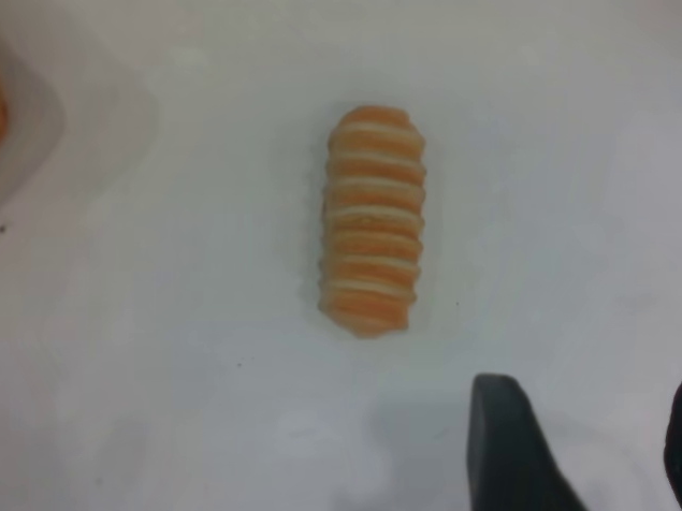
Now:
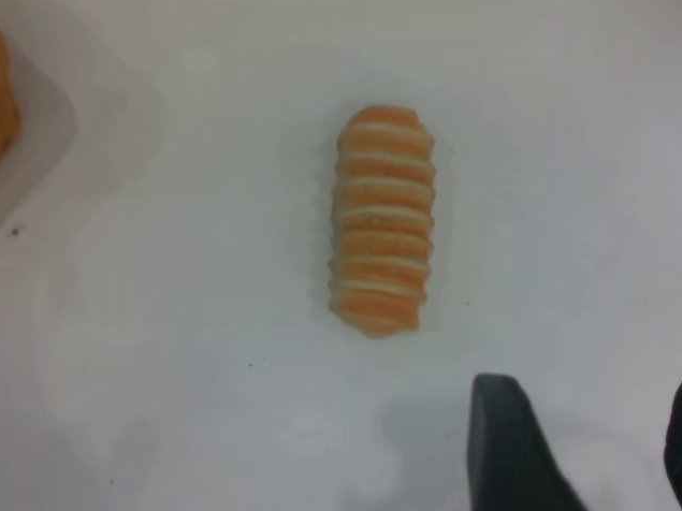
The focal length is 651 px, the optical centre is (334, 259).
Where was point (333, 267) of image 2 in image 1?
[323, 267]
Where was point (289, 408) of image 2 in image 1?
[278, 409]
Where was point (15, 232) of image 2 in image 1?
[2, 229]
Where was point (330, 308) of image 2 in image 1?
[320, 308]
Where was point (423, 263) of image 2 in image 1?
[413, 263]
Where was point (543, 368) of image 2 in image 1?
[533, 369]
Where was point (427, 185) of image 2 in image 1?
[418, 185]
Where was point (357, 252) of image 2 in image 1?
[347, 252]
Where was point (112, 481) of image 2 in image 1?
[98, 482]
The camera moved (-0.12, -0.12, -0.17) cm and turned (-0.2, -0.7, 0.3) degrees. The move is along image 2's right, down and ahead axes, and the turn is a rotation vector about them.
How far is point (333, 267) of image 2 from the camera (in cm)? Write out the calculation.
In image 1: (323, 267)
Lens distortion: small
With the camera's turn undone = (323, 267) rotated by (0.2, 0.7, -0.3) degrees = (331, 265)
Shift in x = 331 − 333 = -2 px, too small to triangulate
Depth by eye ≈ 40.2 cm
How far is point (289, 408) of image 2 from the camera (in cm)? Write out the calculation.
In image 1: (278, 409)
Lens distortion: small
With the camera's turn undone = (278, 409) rotated by (0.2, 0.7, -0.3) degrees = (287, 407)
Shift in x = 287 − 289 = -2 px, too small to triangulate
Depth by eye ≈ 40.2 cm
